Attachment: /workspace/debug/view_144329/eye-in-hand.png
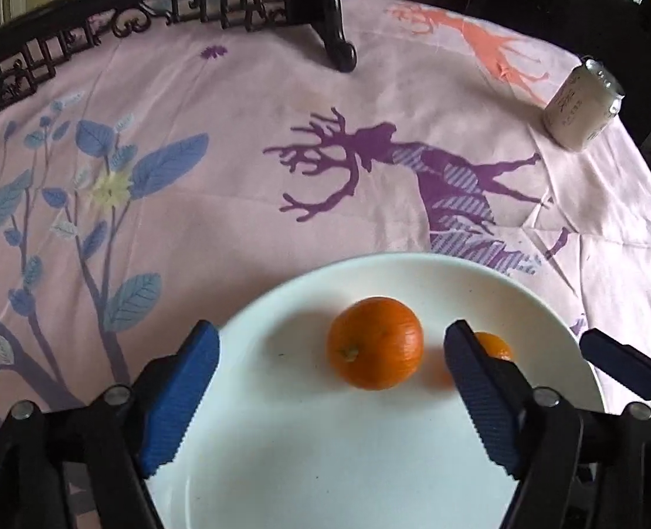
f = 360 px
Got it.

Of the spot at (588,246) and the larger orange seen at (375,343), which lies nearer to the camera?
Closer: the larger orange seen at (375,343)
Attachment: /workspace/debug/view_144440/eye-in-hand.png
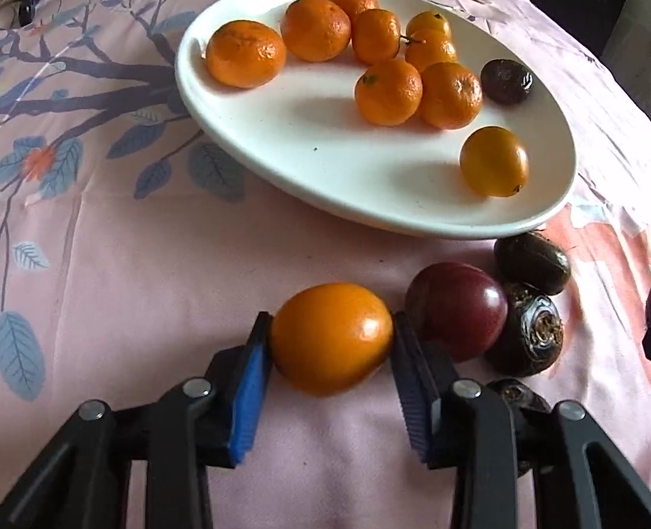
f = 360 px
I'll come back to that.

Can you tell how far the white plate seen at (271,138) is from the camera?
It's roughly 17.2 centimeters from the lens.
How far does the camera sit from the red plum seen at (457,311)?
About 11.9 centimeters from the camera.
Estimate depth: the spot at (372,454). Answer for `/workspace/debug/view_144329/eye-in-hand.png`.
About 16.8 centimeters.
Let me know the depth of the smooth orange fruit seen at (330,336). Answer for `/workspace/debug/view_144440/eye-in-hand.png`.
Maybe 10.2 centimeters.
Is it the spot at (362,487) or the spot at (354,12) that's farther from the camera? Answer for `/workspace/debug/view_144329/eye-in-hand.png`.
The spot at (354,12) is further away.
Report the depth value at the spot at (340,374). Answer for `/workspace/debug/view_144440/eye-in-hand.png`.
Estimated at 10.3 centimeters.
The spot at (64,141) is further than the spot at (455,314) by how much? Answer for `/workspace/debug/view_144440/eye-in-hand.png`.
The spot at (64,141) is 4.2 centimeters farther back.
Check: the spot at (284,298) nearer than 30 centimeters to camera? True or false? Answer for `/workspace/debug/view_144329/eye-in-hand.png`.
true
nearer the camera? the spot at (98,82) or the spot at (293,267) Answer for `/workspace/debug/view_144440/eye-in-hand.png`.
The spot at (293,267), it seems.
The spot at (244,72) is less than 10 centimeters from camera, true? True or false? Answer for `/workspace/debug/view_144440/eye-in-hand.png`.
false
